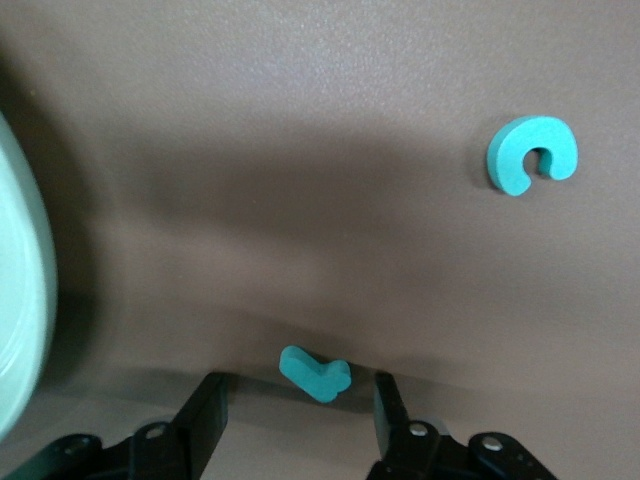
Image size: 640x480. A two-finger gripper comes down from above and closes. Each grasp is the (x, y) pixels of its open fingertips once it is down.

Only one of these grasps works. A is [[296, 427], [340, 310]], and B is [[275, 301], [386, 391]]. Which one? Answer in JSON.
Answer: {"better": "A", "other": "slips"}

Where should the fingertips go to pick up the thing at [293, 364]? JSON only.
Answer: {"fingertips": [[243, 360], [384, 376]]}

